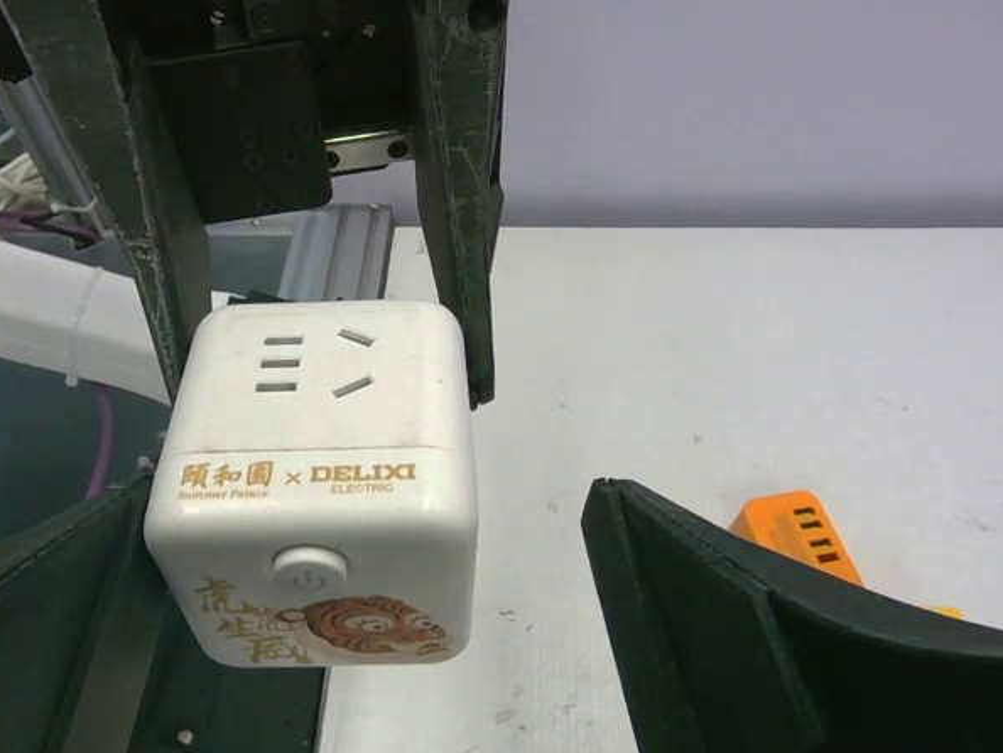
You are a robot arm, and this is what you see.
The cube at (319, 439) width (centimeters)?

Approximately 5.3 cm.

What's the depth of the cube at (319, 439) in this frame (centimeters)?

12.3 cm, roughly.

